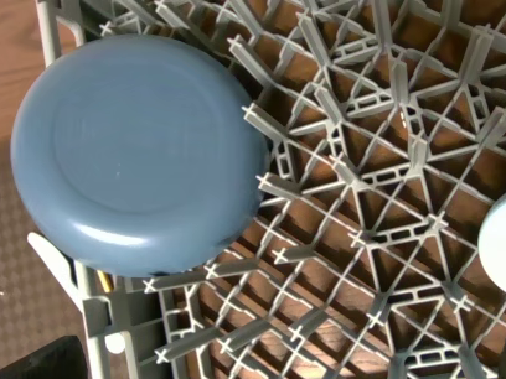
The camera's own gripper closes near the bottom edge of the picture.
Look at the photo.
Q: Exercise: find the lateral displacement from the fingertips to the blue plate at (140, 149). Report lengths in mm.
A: Should be 113 millimetres to the left.
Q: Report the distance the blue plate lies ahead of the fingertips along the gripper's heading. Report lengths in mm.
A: About 212 millimetres.
